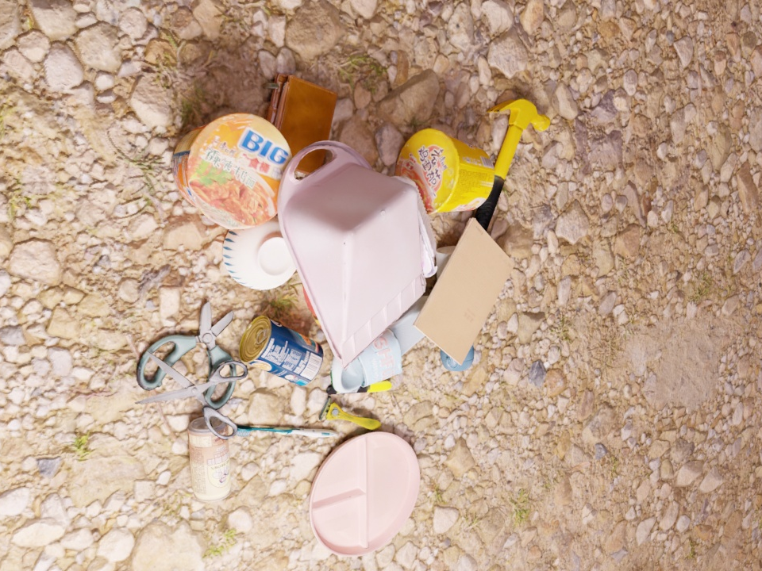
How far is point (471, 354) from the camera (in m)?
1.251
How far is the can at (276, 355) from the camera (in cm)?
111.2
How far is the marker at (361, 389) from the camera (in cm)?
124.0
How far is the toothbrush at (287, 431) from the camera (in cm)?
117.9
